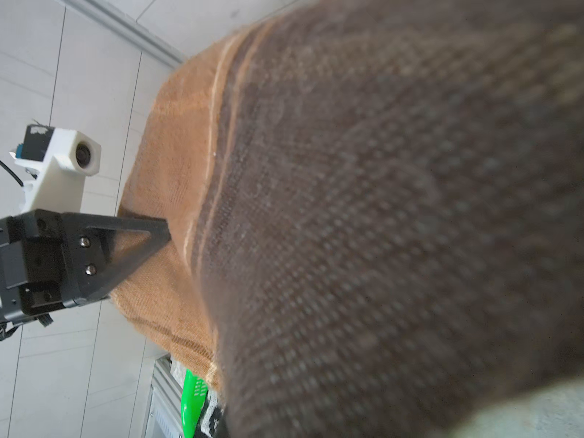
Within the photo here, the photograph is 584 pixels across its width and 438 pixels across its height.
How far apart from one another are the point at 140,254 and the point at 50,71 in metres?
0.509

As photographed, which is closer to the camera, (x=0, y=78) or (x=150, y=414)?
(x=0, y=78)

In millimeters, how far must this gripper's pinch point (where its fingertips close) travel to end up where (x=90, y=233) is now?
175

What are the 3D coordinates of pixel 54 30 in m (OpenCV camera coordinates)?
(-0.439, -0.326, 0.415)

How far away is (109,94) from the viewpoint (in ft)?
1.634

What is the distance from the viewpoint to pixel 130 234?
0.577 ft

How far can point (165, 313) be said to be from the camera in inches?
6.64

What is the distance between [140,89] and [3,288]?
21.15 inches

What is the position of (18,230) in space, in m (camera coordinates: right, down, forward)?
(-0.194, 0.007, 0.153)

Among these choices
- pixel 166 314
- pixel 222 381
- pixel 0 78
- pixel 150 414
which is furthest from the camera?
pixel 150 414

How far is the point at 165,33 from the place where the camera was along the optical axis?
19.85 inches

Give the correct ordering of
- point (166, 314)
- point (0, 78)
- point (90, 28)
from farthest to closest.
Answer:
1. point (90, 28)
2. point (0, 78)
3. point (166, 314)

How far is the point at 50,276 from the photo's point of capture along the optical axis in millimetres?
156

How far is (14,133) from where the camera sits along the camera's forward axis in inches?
15.51

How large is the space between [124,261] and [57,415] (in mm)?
698

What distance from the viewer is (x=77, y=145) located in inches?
7.54

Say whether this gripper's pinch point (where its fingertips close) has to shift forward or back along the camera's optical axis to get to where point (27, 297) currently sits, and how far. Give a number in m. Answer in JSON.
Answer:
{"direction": "forward", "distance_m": 0.053}

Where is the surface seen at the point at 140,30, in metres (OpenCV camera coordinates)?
(-0.320, -0.370, 0.493)

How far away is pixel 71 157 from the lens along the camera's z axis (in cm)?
18.8

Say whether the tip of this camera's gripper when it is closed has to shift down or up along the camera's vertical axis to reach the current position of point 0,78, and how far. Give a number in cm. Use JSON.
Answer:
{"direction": "up", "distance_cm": 27.8}

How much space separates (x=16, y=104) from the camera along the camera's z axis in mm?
391

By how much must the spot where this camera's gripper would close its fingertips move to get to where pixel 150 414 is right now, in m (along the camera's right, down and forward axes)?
(-0.423, 0.504, 0.600)

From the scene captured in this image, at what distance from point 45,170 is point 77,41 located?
0.442 m

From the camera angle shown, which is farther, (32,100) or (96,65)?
(96,65)

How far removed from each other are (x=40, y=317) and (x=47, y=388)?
59.5 cm

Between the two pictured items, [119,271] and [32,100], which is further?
[32,100]

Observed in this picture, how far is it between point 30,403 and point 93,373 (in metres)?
0.119
